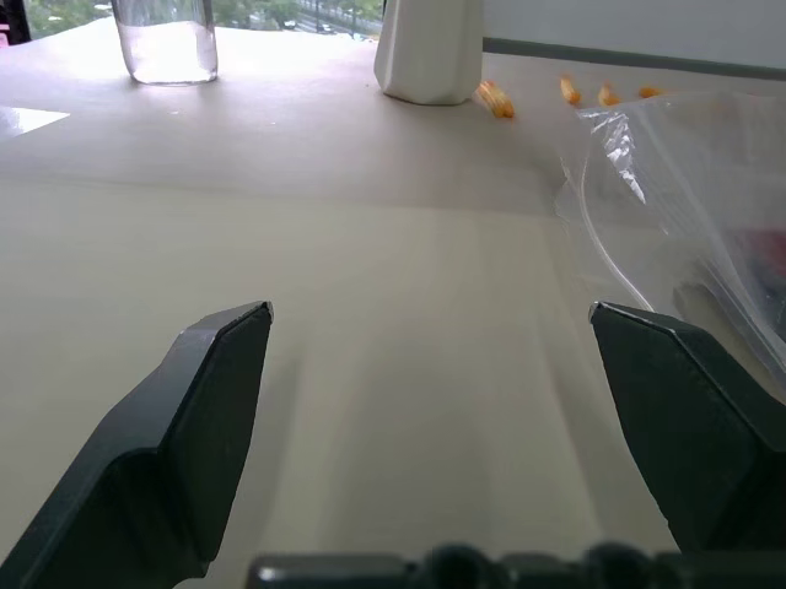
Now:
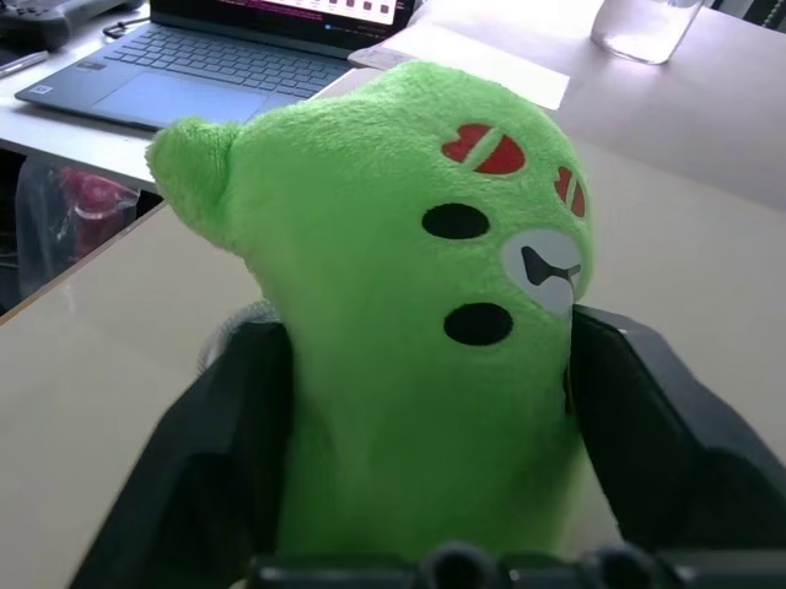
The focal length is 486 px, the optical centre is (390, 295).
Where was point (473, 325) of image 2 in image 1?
out of view
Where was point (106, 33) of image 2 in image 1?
out of view
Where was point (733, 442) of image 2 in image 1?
on the gripper
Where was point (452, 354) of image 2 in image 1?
out of view
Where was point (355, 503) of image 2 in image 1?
out of view
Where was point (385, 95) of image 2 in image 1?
out of view
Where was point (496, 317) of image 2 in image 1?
out of view
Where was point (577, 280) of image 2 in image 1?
moved
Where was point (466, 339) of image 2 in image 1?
out of view
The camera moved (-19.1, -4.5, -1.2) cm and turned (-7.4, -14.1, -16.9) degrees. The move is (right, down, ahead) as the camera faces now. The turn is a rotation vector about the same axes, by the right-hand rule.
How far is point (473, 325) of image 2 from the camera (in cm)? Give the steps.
Match in image 1: out of view, so can't triangulate
Estimated depth ~ 7.4 cm
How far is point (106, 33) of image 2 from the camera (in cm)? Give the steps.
Match in image 1: out of view, so can't triangulate
Estimated depth ~ 53.3 cm
